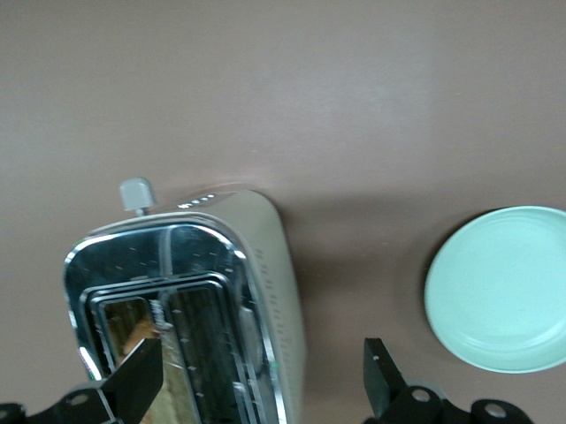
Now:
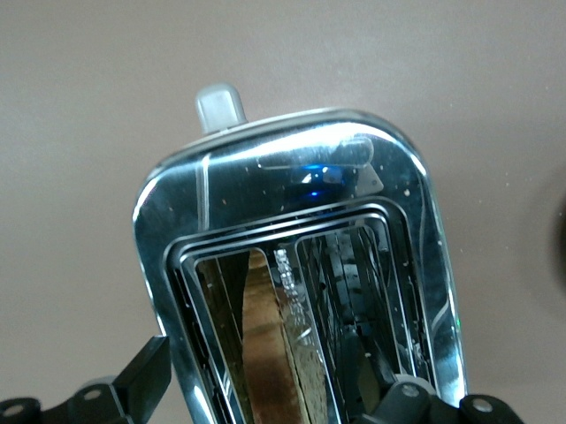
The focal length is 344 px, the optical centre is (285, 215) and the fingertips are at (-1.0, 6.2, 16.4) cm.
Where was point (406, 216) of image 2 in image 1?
[231, 285]
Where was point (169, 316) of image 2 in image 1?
[83, 339]
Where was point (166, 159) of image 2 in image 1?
[85, 237]
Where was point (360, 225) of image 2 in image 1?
[204, 287]
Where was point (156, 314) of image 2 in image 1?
[77, 336]
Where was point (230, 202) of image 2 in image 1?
[121, 268]
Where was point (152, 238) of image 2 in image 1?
[74, 287]
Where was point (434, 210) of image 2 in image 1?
[251, 282]
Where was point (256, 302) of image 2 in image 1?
[141, 332]
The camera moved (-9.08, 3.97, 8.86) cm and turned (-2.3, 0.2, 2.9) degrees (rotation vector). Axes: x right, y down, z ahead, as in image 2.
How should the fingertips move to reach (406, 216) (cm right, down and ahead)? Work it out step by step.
Match in image 1: (231, 285)
Lens distortion: small
Corrected for the turn = (231, 285) rotated by (2.3, -0.2, -2.9) degrees = (233, 273)
Shift in x = 233 − 406 = -173 px
Pixels from centre = 233 − 285 = -52 px
Depth = (focal length × move right − pixels from centre × move ahead) ÷ shift = (344 × (-9.08) − (-52) × 8.86) ÷ (-173) = (-3123.52 − (-460.72)) ÷ (-173) = -2662.8 ÷ (-173) = 15.4 cm
Right of the camera = (x − centre x) × depth ÷ focal length = (406 − 285) × 15.4 ÷ 344 = 5.4 cm
Down from the camera = (y − centre y) × depth ÷ focal length = (216 − 215) × 15.4 ÷ 344 = 0.0 cm
From the fingertips = (right, down, depth) − fingertips = (5.4, 0.0, 15.4) − (-1.0, 6.2, 16.4) = (6.4, -6.2, -1.0) cm
Would closing now pinch that exact spot? no
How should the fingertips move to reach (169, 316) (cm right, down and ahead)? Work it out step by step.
Match in image 1: (83, 339)
Lens distortion: small
Corrected for the turn = (83, 339) rotated by (2.3, -0.2, -2.9) degrees = (90, 334)
Shift in x = 90 − 169 = -79 px
Pixels from centre = 90 − 285 = -195 px
Depth = (focal length × move right − pixels from centre × move ahead) ÷ shift = (344 × (-9.08) − (-195) × 8.86) ÷ (-79) = (-3123.52 − (-1727.7)) ÷ (-79) = -1395.82 ÷ (-79) = 17.7 cm
Right of the camera = (x − centre x) × depth ÷ focal length = (169 − 285) × 17.7 ÷ 344 = -6.0 cm
Down from the camera = (y − centre y) × depth ÷ focal length = (316 − 215) × 17.7 ÷ 344 = 5.2 cm
From the fingertips = (right, down, depth) − fingertips = (-6.0, 5.2, 17.7) − (-1.0, 6.2, 16.4) = (-5.0, -1.0, 1.3) cm
Would closing now pinch that exact spot? maybe
